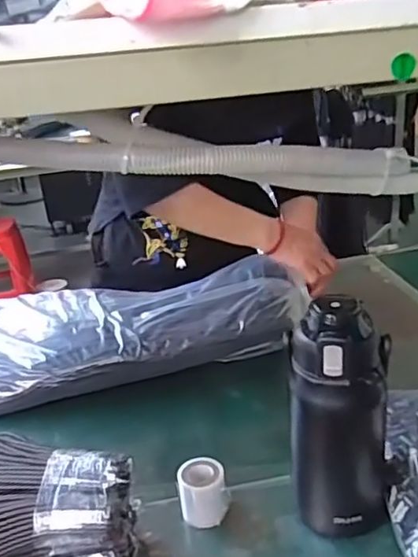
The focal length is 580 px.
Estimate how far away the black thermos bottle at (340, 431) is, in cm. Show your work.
Endpoints: (337, 294), (340, 538)
Actual span ≈ 23.3 cm
Span in the image = √((340 - 337)² + (538 - 294)²) = 244 px
Distance = focal length · actual span / span in the image = 580 · 23.3 / 244 = 55.4 cm
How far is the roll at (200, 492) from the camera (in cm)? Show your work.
Endpoints: (203, 456), (203, 528)
Actual span ≈ 7.6 cm
Span in the image = 528 - 456 = 72 px
Distance = focal length · actual span / span in the image = 580 · 7.6 / 72 = 61.2 cm
